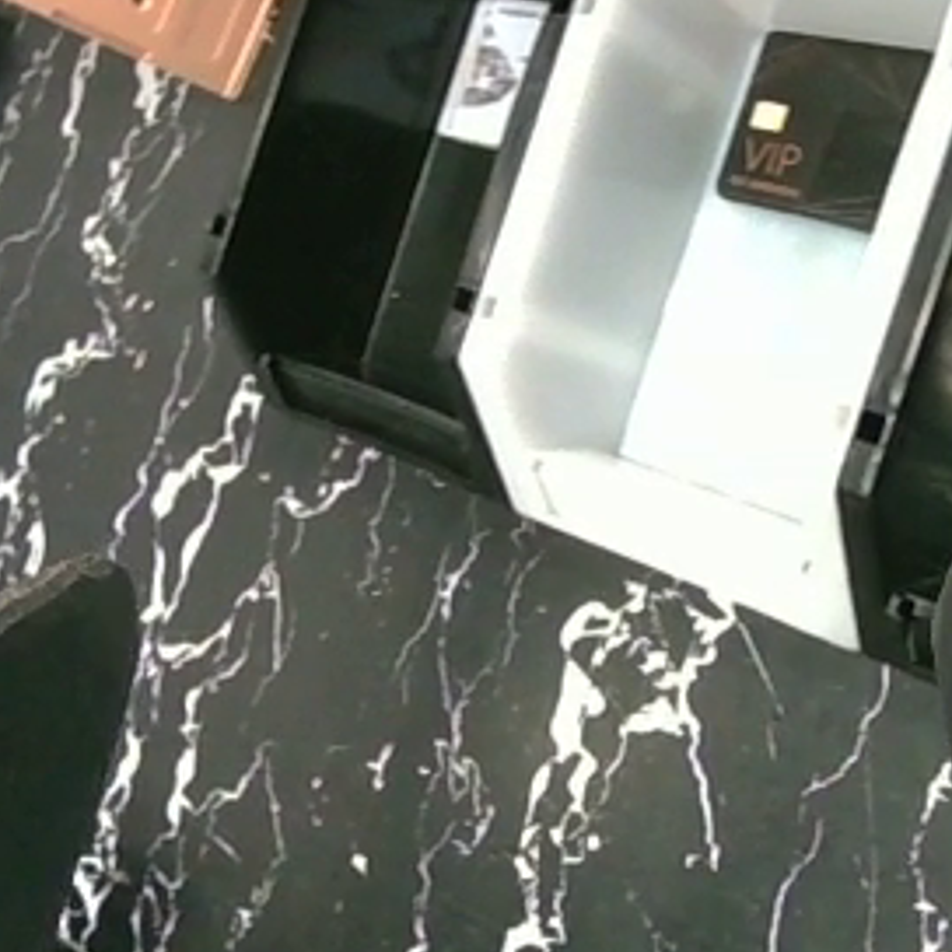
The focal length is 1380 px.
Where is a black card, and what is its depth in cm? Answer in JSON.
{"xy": [827, 110], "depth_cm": 41.7}
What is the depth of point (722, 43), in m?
0.42
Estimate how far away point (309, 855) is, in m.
0.49
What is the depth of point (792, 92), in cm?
42.5
